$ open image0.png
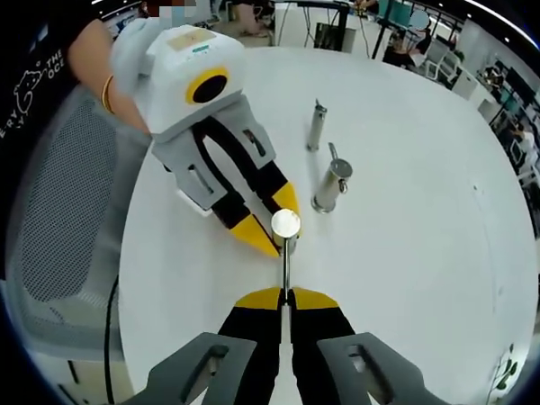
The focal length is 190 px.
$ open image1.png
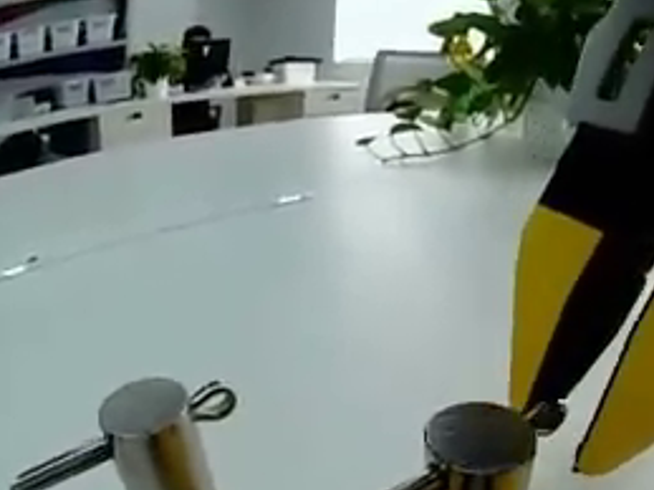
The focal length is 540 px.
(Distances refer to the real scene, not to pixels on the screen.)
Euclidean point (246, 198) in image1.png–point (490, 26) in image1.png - 15.8 in
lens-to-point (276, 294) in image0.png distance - 4.0 in
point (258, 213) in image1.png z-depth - 17.9 in
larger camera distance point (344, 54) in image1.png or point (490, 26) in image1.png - point (344, 54) in image1.png
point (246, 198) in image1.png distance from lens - 19.9 in
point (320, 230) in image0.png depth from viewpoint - 7.3 in
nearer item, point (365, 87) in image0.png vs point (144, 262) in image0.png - point (144, 262) in image0.png
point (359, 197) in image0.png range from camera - 7.9 in
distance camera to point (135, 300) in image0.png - 5.9 in
